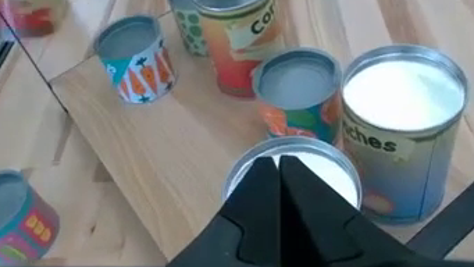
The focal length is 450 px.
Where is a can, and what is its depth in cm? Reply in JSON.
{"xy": [405, 93], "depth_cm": 25.0}
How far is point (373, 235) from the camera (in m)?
0.067
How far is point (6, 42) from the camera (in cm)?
65.1
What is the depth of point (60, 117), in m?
0.511
